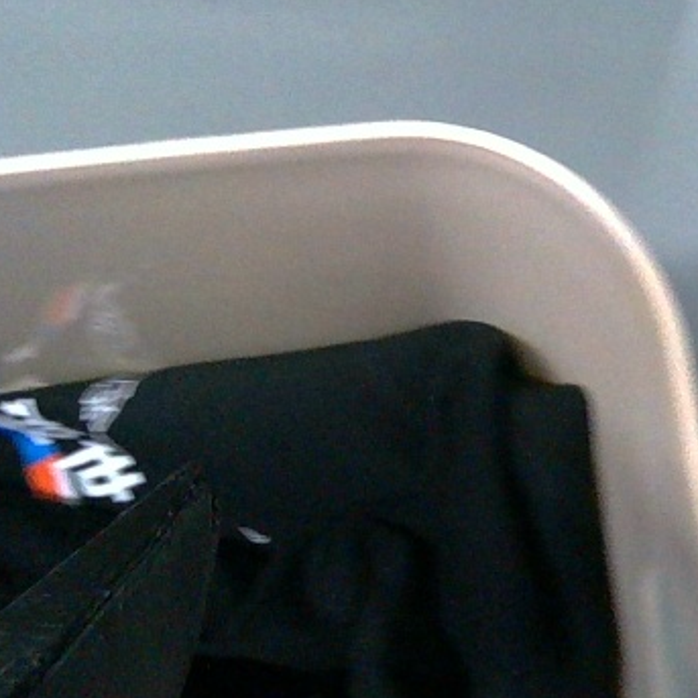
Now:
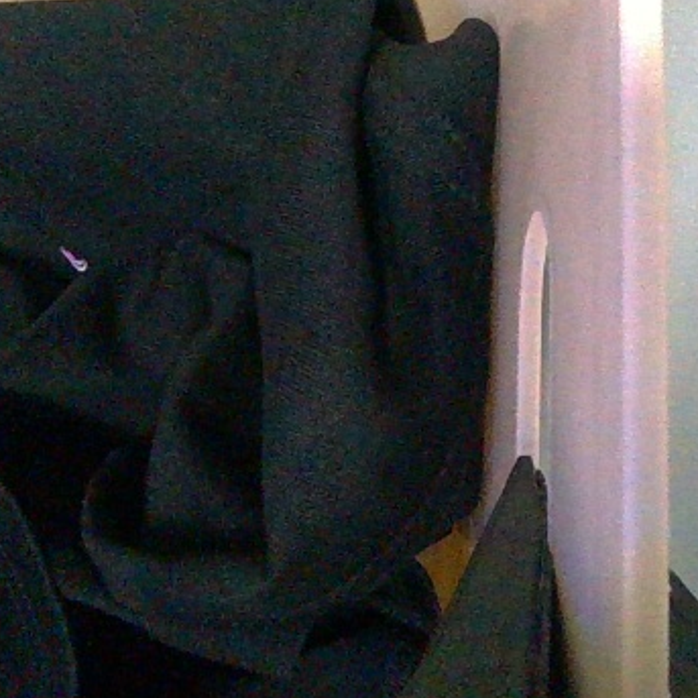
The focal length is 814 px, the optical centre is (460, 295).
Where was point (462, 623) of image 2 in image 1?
on the gripper
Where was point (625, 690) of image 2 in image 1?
on the gripper
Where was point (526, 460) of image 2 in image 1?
on the gripper
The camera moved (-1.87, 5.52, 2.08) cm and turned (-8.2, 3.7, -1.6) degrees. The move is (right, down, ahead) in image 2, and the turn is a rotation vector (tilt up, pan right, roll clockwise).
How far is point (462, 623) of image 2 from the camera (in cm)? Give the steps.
In image 1: it moves with the camera, so can't triangulate
Depth: about 7.1 cm
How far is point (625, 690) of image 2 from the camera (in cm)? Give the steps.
In image 1: it moves with the camera, so can't triangulate
Depth: about 6.4 cm
